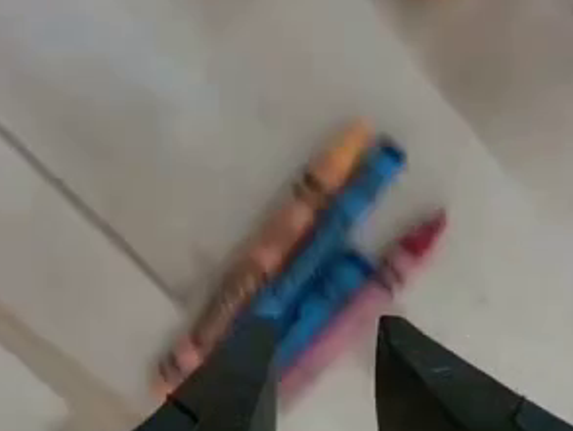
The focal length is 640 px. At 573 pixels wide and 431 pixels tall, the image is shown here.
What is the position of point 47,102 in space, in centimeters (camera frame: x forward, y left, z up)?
(15.9, 5.9, 2.8)

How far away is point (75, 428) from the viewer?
18.0 centimetres

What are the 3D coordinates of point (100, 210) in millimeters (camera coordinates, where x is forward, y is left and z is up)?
(166, 48, 1)

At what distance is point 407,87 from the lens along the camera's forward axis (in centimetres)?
16.0

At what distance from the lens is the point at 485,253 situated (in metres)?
0.171

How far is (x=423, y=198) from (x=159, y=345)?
0.082 m

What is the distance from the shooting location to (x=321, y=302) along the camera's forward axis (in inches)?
6.55

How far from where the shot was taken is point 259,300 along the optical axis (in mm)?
166

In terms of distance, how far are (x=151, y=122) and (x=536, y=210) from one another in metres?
0.103

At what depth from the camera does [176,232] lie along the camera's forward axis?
0.167m

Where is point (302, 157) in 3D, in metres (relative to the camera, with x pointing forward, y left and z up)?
(0.164, -0.004, 0.015)

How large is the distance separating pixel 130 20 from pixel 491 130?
3.69 inches

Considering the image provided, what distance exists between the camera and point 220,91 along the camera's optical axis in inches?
6.28

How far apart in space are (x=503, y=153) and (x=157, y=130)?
89 millimetres

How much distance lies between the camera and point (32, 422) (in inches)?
7.06

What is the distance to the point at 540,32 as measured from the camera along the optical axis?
158 millimetres

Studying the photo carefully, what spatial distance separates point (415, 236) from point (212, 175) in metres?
0.055

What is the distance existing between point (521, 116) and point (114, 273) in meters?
0.113
